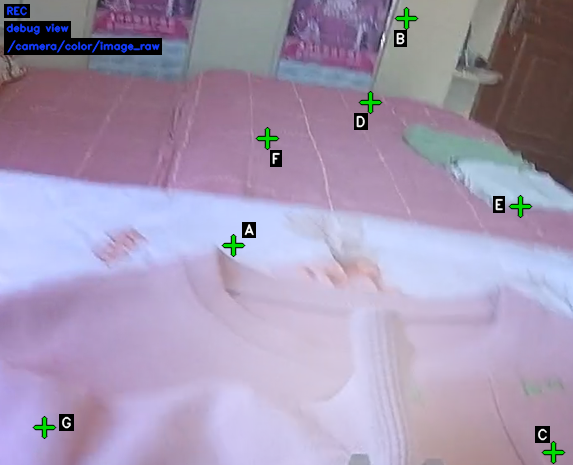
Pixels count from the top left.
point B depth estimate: 232.5 centimeters
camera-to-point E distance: 124.2 centimeters
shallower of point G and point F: point G
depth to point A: 33.9 centimeters
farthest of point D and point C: point D
